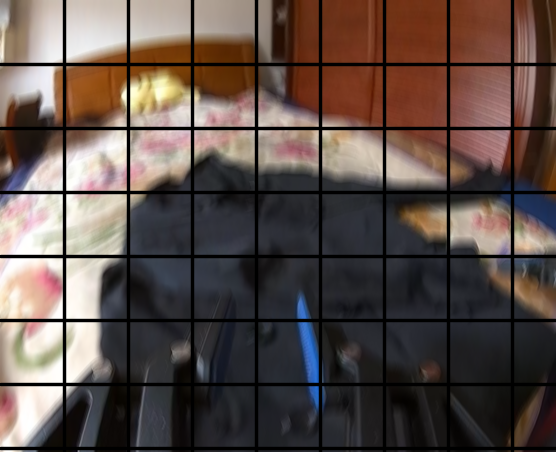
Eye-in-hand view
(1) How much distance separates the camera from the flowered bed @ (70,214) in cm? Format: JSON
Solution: {"answer_cm": 41.5}
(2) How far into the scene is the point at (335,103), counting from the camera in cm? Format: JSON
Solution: {"answer_cm": 124.4}
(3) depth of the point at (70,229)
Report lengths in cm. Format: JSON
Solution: {"answer_cm": 37.1}
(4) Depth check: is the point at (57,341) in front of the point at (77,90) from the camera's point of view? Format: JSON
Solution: {"answer": true}
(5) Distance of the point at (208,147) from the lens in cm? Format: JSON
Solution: {"answer_cm": 75.2}
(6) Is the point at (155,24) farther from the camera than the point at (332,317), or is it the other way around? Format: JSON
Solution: {"answer": "point at (155,24)"}
